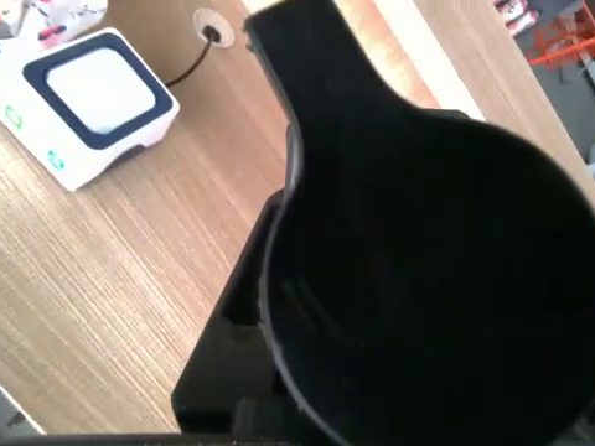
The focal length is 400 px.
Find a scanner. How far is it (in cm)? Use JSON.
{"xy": [89, 99], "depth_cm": 32.5}
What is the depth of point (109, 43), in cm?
34.4
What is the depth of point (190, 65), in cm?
46.0
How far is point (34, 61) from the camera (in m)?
0.312
